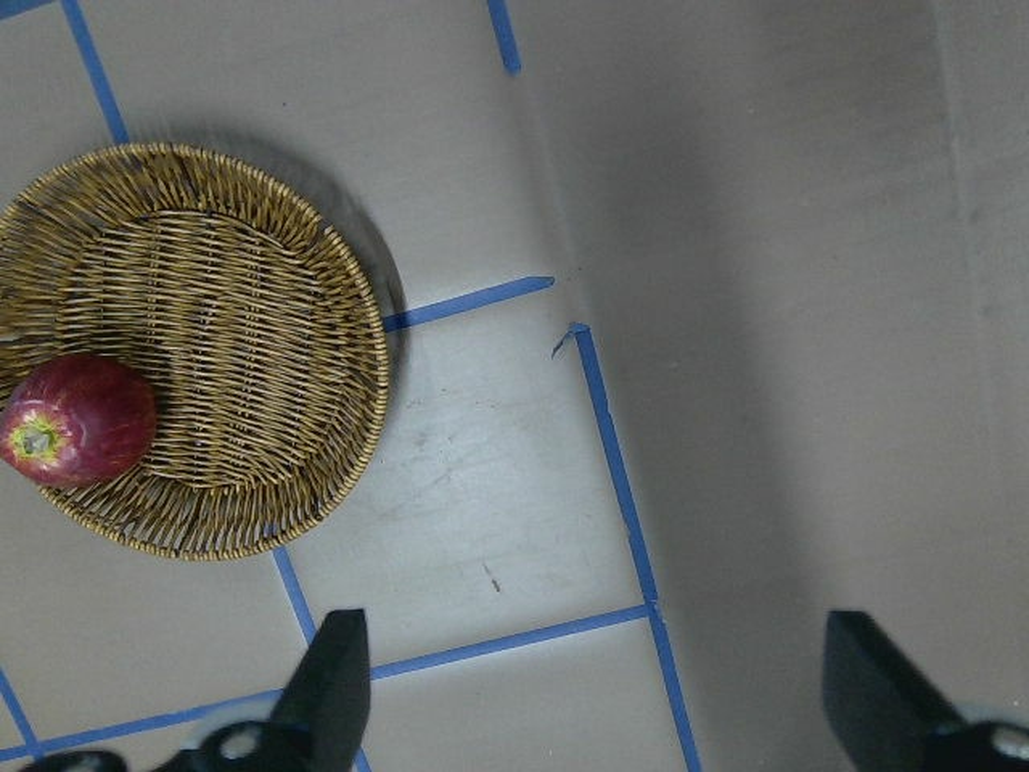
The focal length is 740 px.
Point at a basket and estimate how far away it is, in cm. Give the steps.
Position in the image: (166, 258)
Edge pixels: (194, 148), (194, 558)
Span in the image = 558 − 148 = 410 px
Physical span ≈ 24.9 cm
Depth = focal length × physical span / span in the image = 740 × 24.9 / 410 = 44.9 cm
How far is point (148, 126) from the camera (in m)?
0.441
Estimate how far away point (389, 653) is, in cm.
51.6
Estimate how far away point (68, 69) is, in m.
0.434
